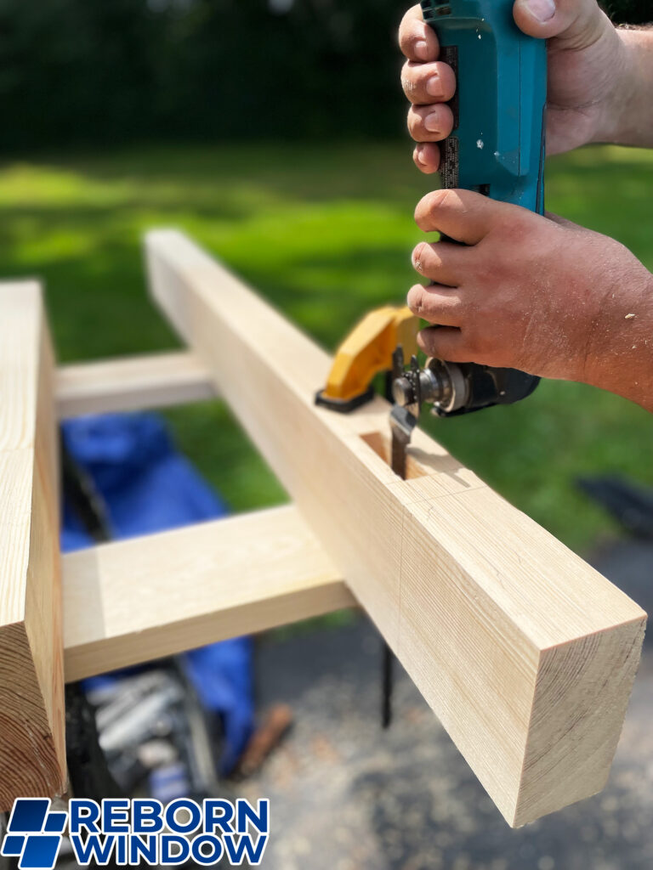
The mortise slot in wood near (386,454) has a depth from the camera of 76.9 cm.
